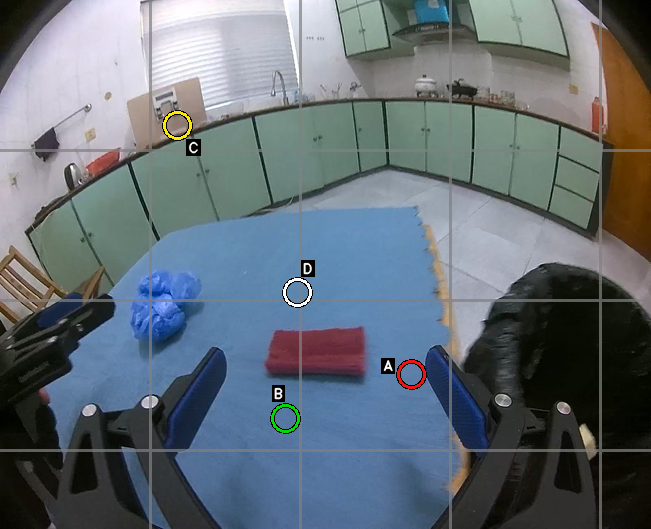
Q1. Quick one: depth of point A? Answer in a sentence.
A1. Point A appears at a camera distance of 17.8 cm.

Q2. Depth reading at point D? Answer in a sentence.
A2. The camera sees point D at a depth of 27.6 cm.

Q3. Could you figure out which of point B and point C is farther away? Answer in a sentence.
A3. Of the pair point B and point C, the one farther out is point C.

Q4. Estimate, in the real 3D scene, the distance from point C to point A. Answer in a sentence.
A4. The direct distance between point C and point A works out to 189.1 cm.

